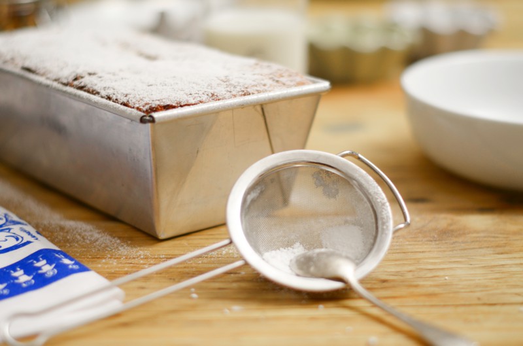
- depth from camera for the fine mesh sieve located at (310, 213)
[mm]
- 416 mm.
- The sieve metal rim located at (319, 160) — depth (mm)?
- 410 mm.
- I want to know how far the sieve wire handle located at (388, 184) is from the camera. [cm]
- 40.9 cm.
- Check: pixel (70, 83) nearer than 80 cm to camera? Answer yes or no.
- Yes.
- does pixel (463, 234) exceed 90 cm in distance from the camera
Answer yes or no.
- No.
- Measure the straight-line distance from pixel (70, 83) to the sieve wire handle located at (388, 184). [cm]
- 17.3 cm.
